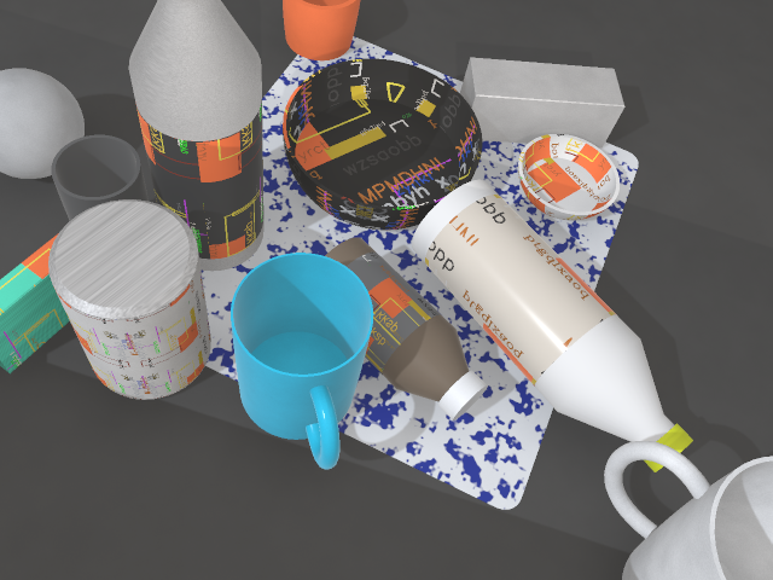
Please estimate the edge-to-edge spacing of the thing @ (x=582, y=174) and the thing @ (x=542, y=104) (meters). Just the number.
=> 0.004
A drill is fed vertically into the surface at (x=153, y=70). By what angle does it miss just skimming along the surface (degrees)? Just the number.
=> 27
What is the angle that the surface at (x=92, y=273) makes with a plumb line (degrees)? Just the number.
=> 90
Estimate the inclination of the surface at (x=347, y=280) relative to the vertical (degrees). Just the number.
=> 1
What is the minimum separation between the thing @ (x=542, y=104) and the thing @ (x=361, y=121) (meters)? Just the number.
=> 0.005
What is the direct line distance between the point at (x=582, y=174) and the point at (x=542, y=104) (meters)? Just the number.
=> 0.068
